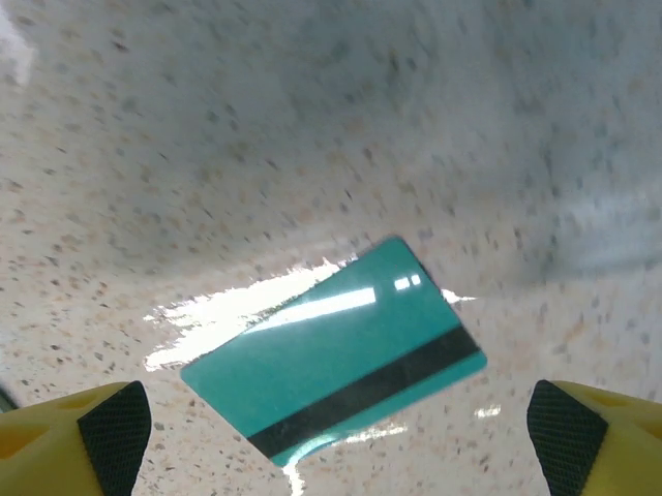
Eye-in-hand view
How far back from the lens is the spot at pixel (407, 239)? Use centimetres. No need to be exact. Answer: roughly 11cm
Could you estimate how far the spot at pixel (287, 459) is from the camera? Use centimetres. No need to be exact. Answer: roughly 15cm
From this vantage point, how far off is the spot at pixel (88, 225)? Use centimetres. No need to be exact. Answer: roughly 11cm
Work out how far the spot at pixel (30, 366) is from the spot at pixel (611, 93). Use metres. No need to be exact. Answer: roughly 0.19m
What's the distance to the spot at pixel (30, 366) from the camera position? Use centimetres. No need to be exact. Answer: roughly 13cm
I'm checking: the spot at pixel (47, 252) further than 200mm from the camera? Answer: no
